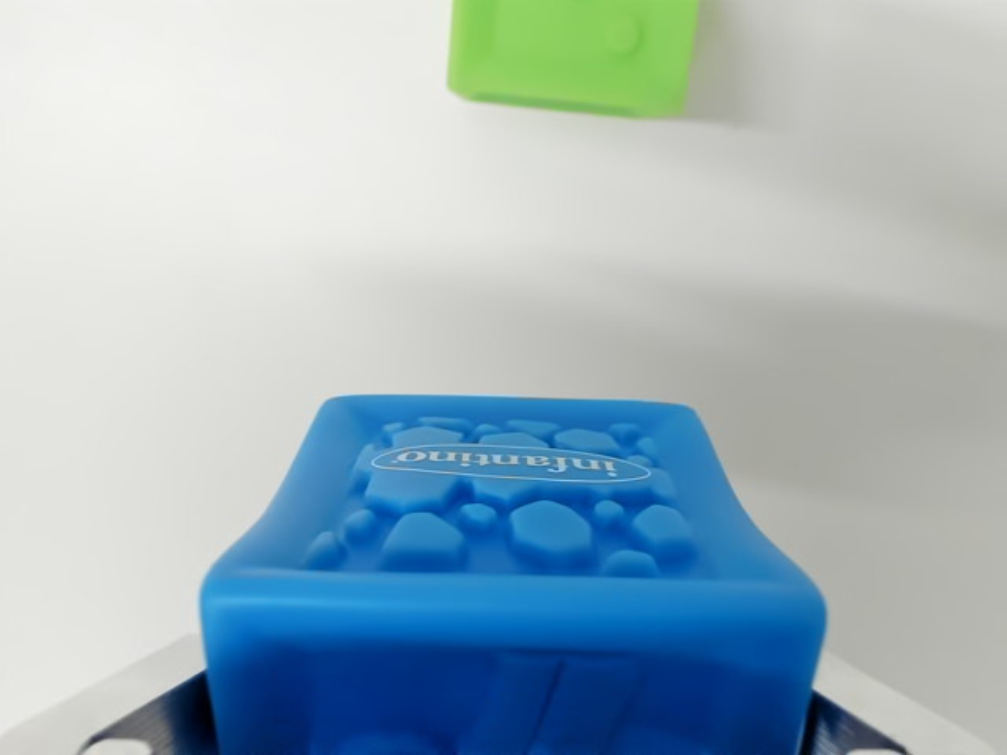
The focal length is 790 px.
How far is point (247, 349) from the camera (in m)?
0.250
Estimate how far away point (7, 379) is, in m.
0.253
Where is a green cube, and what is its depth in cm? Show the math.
Location: (600, 55)
Edges: (450, 58), (689, 58)
Size in the image = 689 − 450 = 239 px
Physical size ≈ 5.4 cm
Depth = focal length × physical size ÷ size in the image = 790 × 5.4 ÷ 239 = 17.8 cm
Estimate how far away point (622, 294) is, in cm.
24.5
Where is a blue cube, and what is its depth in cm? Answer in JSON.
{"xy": [623, 625], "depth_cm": 7.3}
